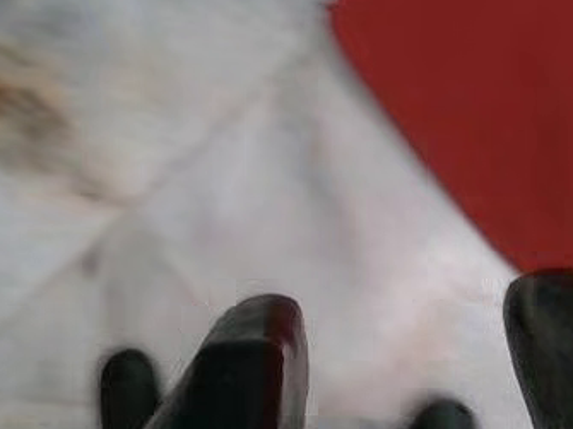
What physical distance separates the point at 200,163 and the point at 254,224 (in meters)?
0.089

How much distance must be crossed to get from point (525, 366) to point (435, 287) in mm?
544

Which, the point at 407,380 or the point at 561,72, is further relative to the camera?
the point at 407,380

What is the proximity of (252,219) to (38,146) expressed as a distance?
279 millimetres

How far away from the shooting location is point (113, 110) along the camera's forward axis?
77.1 cm

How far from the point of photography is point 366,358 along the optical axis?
0.632m

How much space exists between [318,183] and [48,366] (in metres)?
0.342

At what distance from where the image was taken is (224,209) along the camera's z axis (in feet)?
2.269

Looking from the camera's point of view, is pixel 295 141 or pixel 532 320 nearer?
pixel 532 320

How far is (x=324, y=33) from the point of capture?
70.1cm

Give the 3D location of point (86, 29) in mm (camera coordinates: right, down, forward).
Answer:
(-229, -209, 816)

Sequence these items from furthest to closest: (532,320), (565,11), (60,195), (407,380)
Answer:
(60,195)
(407,380)
(565,11)
(532,320)

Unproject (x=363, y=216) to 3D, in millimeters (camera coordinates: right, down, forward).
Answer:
(72, 2, 651)

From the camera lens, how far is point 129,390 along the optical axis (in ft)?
1.921

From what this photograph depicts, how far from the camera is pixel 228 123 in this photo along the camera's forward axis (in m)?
0.714

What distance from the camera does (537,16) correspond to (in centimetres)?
42.8

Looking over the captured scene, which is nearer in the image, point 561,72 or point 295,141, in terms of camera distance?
point 561,72

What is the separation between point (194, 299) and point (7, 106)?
1.113 feet

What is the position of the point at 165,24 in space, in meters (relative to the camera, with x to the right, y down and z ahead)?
(-0.133, -0.206, 0.779)

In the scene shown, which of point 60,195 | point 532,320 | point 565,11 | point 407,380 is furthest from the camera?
point 60,195

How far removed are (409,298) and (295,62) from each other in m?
0.263

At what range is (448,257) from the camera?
2.050 feet

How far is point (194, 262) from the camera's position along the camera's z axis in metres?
0.689
